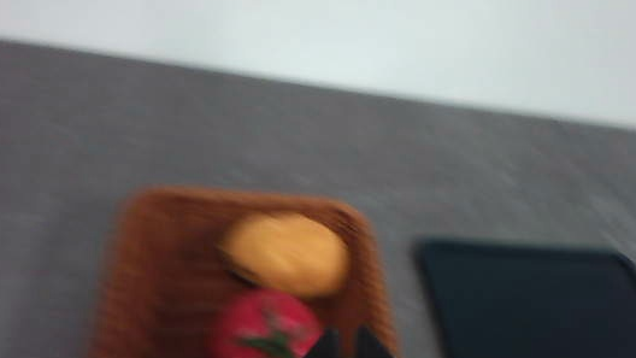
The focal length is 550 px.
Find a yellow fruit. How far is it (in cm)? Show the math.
Location: (283, 251)
Opposite edges: (227, 234), (347, 269)
Span in pixels = √((347 - 227)² + (269 - 234)²) = 125 px
Actual span ≈ 10.2 cm
Depth = focal length × actual span / span in pixels = 550 × 10.2 / 125 = 44.9 cm
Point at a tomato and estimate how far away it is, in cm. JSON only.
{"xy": [261, 333], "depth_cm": 34.5}
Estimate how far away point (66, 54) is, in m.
0.628
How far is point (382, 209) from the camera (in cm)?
58.8
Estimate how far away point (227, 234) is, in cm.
45.7
